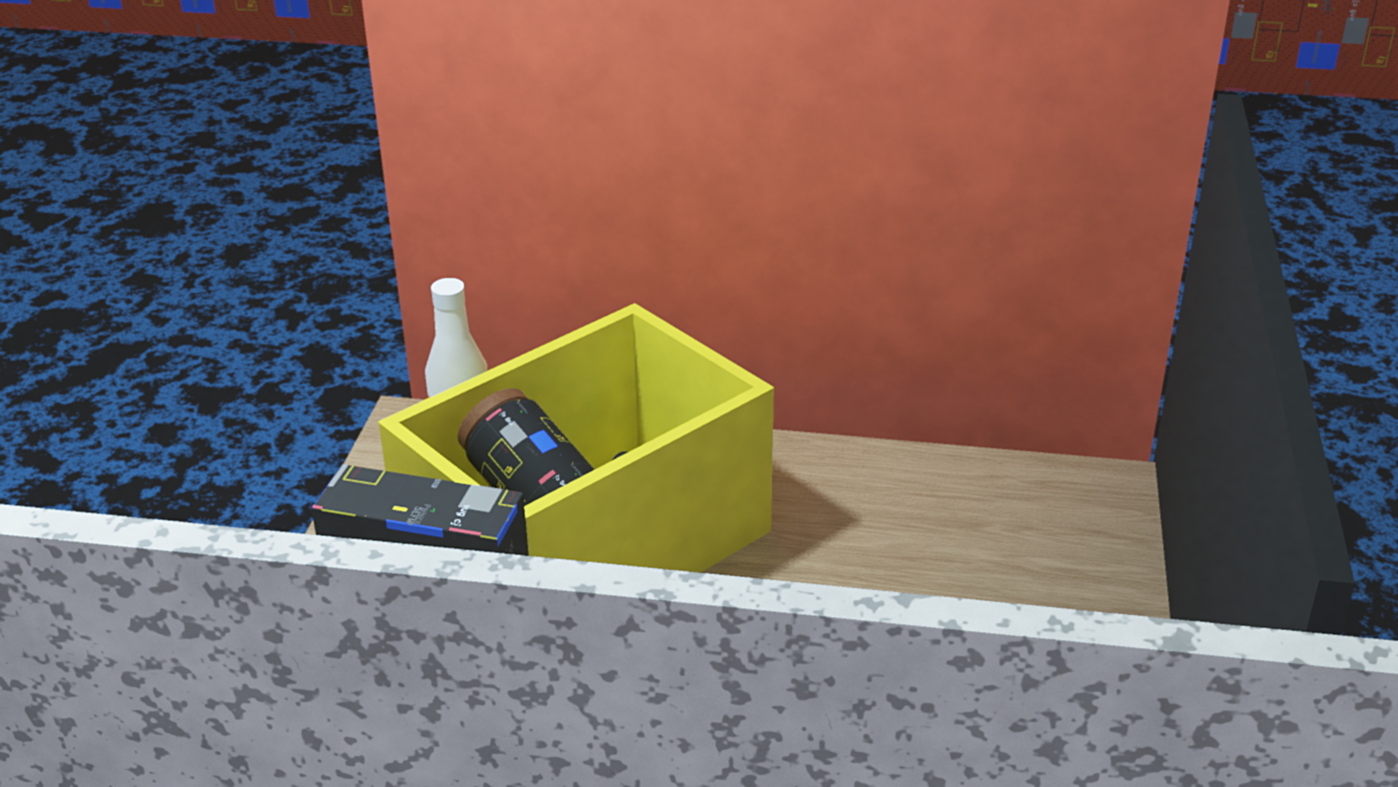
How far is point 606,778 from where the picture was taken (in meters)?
0.813

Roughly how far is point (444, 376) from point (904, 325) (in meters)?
0.517

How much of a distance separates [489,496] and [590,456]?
1.177 ft

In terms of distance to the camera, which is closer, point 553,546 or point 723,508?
point 553,546

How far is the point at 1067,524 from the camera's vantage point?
66.34 inches

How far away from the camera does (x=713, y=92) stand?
1.745 m

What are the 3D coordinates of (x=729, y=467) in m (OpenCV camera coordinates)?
(0.028, 0.069, 1.591)

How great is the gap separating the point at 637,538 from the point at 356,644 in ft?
2.499

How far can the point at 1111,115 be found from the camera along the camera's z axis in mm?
1691

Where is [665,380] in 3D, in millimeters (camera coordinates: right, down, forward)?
(-33, -13, 1696)

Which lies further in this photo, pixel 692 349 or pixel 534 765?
pixel 692 349

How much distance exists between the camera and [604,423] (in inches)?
68.33

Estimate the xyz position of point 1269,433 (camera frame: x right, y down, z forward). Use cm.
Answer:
(39.2, 2.8, 118.2)

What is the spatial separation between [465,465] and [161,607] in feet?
2.731

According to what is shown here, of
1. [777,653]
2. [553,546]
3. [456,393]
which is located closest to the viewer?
[777,653]

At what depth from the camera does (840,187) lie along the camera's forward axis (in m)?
1.783

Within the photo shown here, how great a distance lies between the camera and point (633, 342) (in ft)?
5.618

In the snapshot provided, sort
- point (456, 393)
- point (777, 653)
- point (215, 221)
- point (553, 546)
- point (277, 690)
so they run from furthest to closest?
point (215, 221)
point (456, 393)
point (553, 546)
point (277, 690)
point (777, 653)

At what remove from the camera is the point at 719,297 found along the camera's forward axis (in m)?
1.882

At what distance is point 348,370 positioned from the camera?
10.854 feet

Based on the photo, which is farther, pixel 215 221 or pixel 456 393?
pixel 215 221

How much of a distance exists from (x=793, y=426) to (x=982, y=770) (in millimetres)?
1201

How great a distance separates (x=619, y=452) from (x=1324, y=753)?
1034mm
